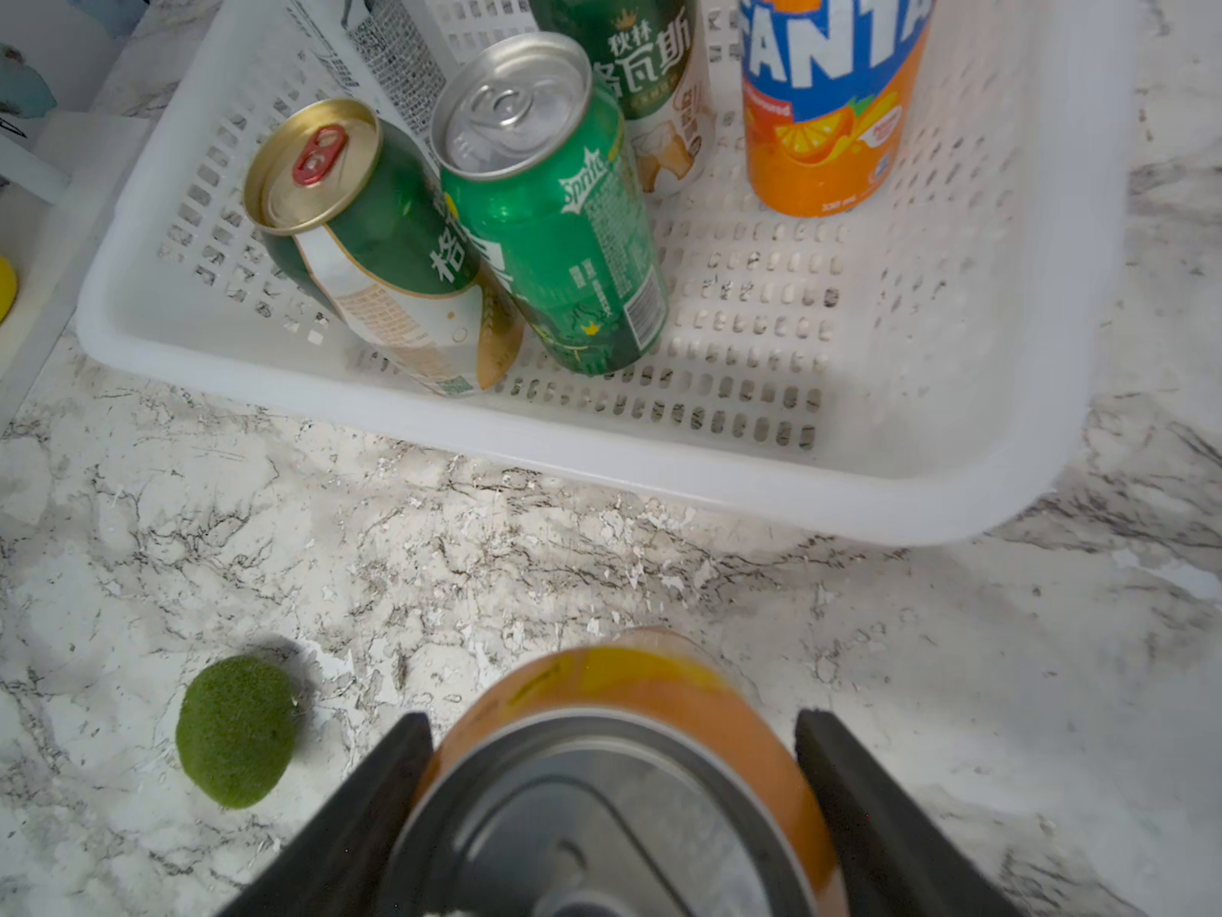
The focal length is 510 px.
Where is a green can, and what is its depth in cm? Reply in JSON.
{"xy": [541, 186], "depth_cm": 14.9}
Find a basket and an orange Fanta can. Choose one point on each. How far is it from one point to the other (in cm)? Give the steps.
Basket: at (856, 393), depth ≈ 20.8 cm
Orange Fanta can: at (831, 55), depth ≈ 16.4 cm
Offset across the image ≈ 10.0 cm
Depth offset = 20.8 − 16.4 = 4.4 cm
Straight-line distance = √(offset across the image² + depth offset²) = √(10.0² + 4.4²) = 10.9 cm
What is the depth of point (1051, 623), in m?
0.182
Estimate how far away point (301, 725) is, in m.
0.250
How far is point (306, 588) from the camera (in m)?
0.270
